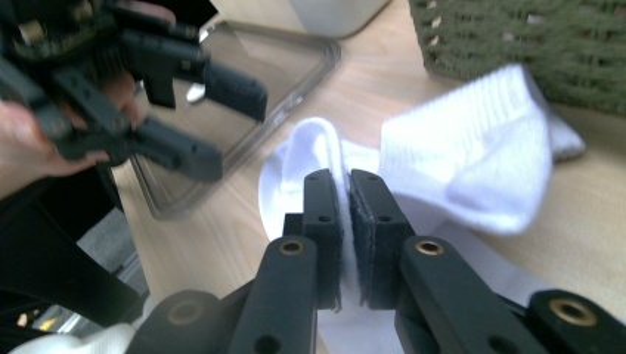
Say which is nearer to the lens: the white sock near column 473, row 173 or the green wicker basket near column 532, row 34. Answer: The white sock.
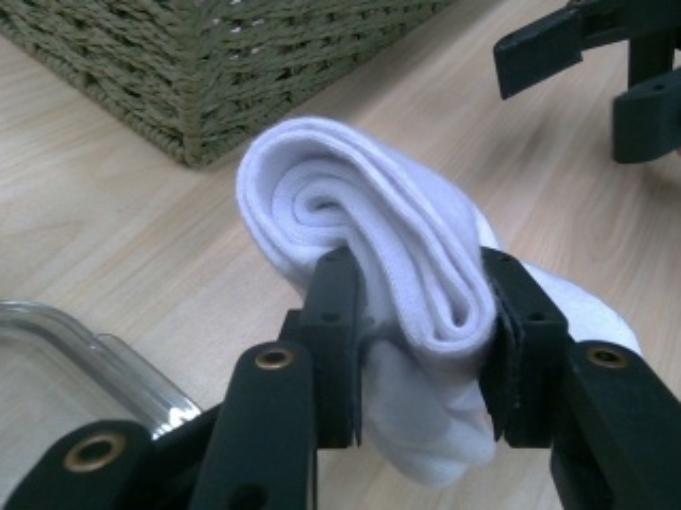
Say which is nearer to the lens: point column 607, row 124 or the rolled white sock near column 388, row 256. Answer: The rolled white sock near column 388, row 256.
